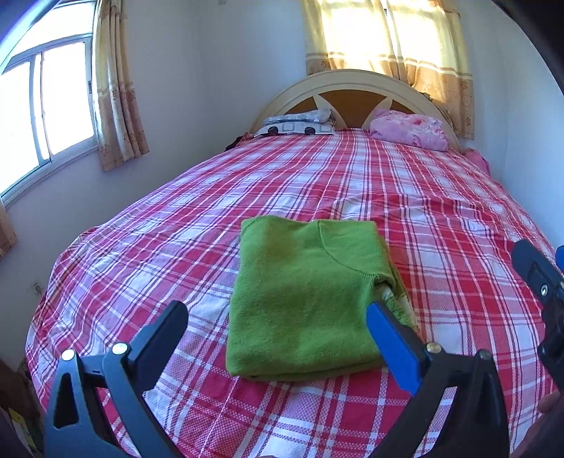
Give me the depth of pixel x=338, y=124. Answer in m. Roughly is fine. 1.56 metres
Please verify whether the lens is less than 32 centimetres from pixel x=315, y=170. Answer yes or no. no
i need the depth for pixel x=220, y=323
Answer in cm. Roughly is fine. 26 centimetres
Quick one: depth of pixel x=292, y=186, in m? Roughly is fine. 0.58 metres
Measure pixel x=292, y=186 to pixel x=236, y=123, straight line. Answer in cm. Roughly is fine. 172 centimetres
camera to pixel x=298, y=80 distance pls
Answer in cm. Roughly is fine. 145 centimetres
